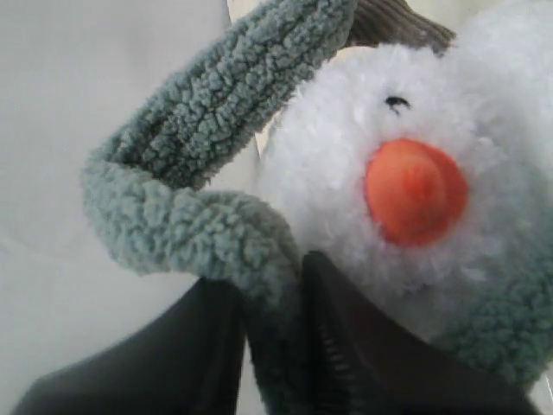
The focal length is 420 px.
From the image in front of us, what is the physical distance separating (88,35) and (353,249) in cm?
36.1

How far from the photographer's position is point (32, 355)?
0.29 metres

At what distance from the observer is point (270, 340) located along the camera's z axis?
100mm

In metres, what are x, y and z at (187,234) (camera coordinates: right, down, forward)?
(-0.020, 0.011, 0.098)

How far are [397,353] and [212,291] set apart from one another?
0.133 ft

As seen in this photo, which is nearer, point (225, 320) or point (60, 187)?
point (225, 320)

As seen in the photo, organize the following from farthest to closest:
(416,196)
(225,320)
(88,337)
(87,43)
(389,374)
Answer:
(87,43)
(88,337)
(416,196)
(225,320)
(389,374)

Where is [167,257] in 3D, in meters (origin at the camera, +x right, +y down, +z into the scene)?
(-0.025, 0.016, 0.099)

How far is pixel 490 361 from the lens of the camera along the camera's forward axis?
0.11 m

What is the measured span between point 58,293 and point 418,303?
274mm

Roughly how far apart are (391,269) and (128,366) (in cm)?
7.9

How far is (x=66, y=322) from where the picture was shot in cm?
30.5

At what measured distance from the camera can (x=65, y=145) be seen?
0.34 meters

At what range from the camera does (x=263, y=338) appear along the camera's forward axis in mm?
100

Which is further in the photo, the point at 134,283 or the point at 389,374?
the point at 134,283

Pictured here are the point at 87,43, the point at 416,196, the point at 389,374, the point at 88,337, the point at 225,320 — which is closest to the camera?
the point at 389,374

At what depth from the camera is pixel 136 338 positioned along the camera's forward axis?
74 mm

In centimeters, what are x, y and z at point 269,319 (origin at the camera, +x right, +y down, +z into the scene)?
(-0.1, 3.0, 9.9)

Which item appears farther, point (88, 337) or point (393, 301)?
point (88, 337)

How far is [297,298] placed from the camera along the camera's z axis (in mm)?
104

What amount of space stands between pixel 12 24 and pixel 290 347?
0.37 metres

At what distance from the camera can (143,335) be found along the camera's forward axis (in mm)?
75

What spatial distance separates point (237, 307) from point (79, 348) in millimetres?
264
